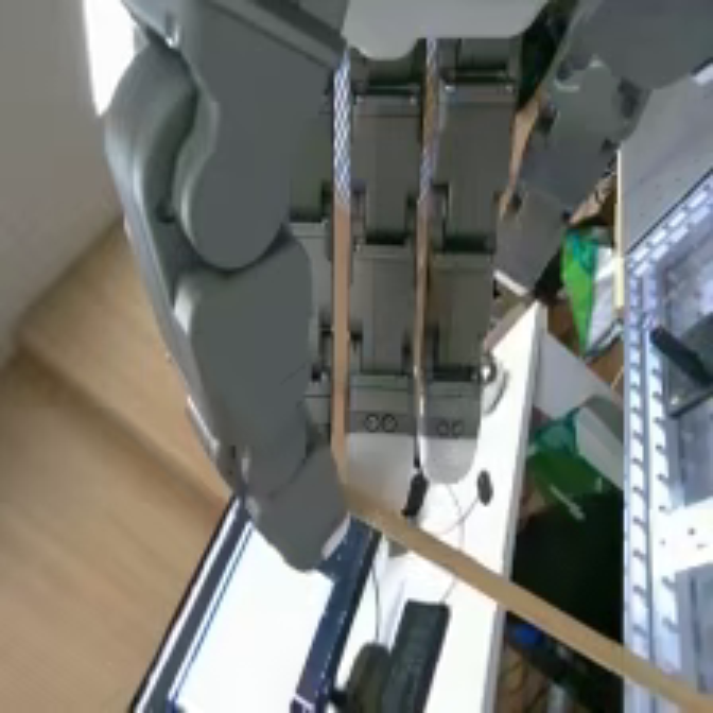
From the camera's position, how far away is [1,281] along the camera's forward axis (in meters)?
2.20

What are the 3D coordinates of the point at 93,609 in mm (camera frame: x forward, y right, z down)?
(2133, -1318, 947)

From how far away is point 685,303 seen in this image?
0.46 meters

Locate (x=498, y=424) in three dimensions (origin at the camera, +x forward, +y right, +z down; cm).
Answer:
(89.2, 28.0, 10.8)

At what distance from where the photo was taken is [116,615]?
2155mm

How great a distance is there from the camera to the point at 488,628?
0.63 m

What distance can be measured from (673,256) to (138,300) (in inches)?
109.90

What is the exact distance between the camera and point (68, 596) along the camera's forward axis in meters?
2.12

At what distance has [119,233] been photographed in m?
2.82

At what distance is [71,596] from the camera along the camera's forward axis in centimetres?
212.1

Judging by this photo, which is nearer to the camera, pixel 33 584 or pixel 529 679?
pixel 529 679

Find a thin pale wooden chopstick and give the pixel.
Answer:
[523, 603]

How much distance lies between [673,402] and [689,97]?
43.1 cm

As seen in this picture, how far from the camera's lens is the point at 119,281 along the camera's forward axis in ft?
8.83

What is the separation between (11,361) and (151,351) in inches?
29.35

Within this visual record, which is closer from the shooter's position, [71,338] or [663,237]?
[663,237]

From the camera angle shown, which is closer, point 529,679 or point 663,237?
point 663,237

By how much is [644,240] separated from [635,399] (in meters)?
0.21
